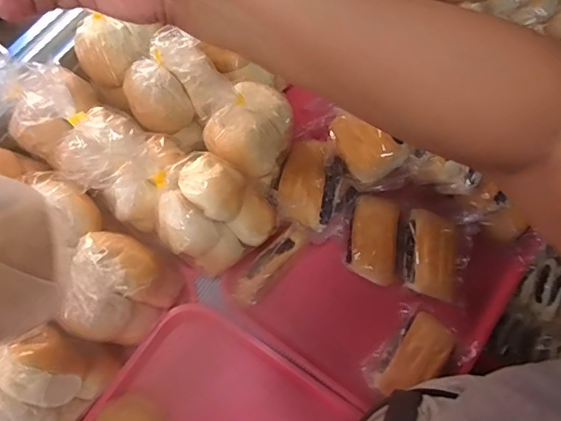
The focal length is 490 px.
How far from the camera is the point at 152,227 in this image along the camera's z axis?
53.5cm

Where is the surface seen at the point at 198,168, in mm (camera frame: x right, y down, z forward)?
(-87, -45, 518)

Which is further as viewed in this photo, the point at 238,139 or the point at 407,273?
the point at 407,273

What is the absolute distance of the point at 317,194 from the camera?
587 mm

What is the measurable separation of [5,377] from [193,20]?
377 mm

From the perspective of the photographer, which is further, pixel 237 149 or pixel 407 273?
pixel 407 273

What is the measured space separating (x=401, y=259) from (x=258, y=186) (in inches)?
7.82

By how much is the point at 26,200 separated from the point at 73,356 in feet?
0.90

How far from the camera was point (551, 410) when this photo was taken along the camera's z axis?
0.27 metres

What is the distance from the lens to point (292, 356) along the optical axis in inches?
22.71

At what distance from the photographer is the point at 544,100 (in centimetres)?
25.0

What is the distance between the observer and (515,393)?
29.6 centimetres

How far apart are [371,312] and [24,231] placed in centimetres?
51.4

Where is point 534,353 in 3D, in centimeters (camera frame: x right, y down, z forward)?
(40.4, 22.8, 78.0)

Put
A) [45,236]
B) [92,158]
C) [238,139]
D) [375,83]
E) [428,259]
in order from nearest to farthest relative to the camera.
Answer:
[375,83] → [45,236] → [92,158] → [238,139] → [428,259]

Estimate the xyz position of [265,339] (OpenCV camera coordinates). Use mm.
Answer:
(-18, 155, 586)

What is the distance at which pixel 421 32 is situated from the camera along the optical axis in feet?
0.81

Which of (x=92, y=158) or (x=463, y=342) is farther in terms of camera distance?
(x=463, y=342)

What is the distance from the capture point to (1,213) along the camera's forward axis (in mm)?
242

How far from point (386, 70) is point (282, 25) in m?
0.06

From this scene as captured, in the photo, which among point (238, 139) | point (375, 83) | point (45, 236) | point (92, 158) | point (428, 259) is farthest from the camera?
point (428, 259)

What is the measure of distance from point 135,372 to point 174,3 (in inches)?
16.75

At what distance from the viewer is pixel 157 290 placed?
22.51 inches
